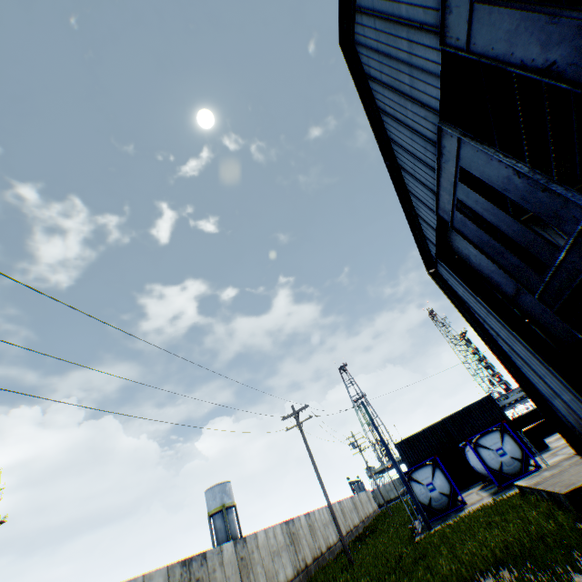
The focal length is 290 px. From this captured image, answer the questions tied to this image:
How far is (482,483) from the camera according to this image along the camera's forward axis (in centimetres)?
2422

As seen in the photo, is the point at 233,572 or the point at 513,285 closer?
the point at 513,285

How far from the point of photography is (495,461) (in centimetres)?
1927

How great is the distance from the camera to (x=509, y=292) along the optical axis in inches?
513

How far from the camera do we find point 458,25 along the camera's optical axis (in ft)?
24.3

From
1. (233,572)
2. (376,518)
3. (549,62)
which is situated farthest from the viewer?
(376,518)

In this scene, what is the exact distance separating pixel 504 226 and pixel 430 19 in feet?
22.0

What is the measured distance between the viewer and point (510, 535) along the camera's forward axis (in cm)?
895

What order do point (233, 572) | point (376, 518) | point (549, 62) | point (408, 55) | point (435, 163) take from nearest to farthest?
1. point (549, 62)
2. point (408, 55)
3. point (435, 163)
4. point (233, 572)
5. point (376, 518)

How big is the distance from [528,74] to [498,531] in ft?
41.9

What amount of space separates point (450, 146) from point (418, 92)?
2315mm

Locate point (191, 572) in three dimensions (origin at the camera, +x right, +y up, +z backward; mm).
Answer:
(-4216, -11916, -12320)

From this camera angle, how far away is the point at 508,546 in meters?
8.30

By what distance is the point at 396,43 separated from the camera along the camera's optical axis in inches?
399

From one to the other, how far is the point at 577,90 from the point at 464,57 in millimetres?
11010

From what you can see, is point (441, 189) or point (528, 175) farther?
point (441, 189)

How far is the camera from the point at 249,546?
53.6ft

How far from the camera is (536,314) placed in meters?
12.2

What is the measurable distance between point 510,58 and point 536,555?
1199cm

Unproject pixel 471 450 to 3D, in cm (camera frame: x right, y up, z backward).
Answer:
(1319, -1166, -2127)

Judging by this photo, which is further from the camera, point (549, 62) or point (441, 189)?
point (441, 189)

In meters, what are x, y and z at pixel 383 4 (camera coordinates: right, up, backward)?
(3.07, 9.54, -9.67)

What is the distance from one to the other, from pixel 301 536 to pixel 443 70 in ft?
93.7
